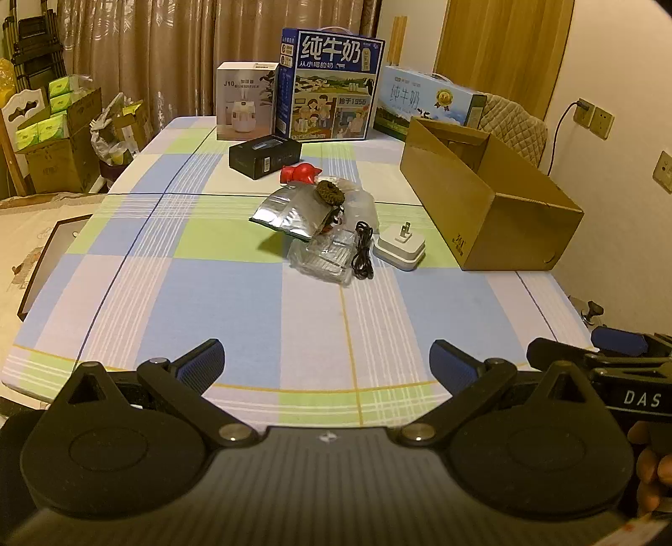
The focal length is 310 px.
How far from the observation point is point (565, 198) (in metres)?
0.425

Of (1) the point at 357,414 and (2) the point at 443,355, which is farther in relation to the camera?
(1) the point at 357,414

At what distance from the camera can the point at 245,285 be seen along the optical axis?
1.200 ft

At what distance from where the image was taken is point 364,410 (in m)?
0.266

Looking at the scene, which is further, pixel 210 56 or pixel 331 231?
pixel 210 56

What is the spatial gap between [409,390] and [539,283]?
1.070 feet

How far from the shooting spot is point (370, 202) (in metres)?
0.503

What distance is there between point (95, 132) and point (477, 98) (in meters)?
1.334

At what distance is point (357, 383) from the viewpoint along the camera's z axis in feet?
0.941

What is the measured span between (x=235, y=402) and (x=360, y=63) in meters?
0.727

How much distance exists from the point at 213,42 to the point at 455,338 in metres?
1.715

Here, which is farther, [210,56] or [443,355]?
[210,56]

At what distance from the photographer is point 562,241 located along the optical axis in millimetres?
420

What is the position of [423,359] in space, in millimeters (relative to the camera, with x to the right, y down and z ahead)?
(102, 100, 315)

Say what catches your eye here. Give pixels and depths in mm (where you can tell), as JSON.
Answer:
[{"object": "white plug adapter", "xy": [400, 248], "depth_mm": 412}, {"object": "clear plastic packet", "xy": [326, 257]}, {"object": "table", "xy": [235, 294], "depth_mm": 353}, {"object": "coiled black cable", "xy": [363, 251]}, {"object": "humidifier box", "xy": [246, 101], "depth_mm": 628}, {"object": "dark fuzzy ring", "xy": [331, 192]}]

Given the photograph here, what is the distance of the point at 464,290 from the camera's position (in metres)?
0.406

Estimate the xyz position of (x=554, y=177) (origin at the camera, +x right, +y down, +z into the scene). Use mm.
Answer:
(833, -327, 898)

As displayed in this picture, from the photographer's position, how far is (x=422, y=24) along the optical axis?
32.10 inches
